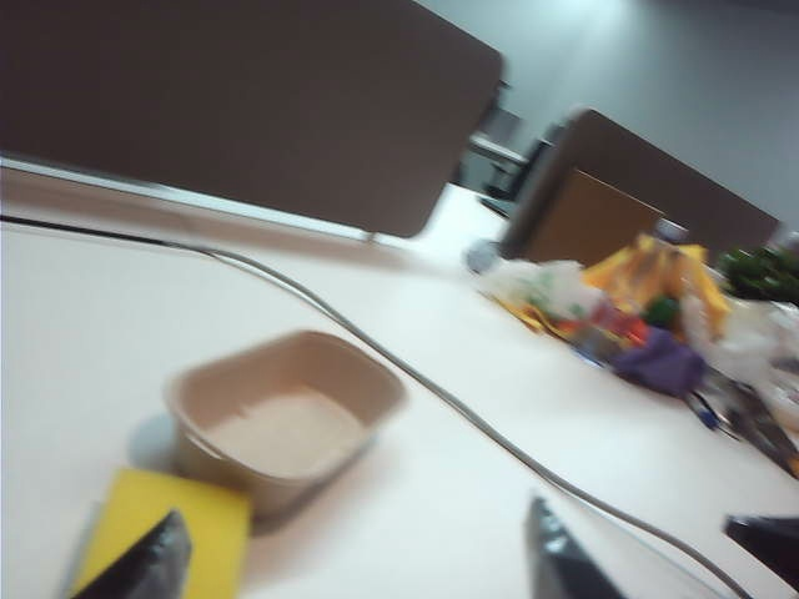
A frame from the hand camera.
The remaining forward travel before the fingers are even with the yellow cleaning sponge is 116mm.
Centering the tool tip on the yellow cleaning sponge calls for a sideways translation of 123mm to the left.
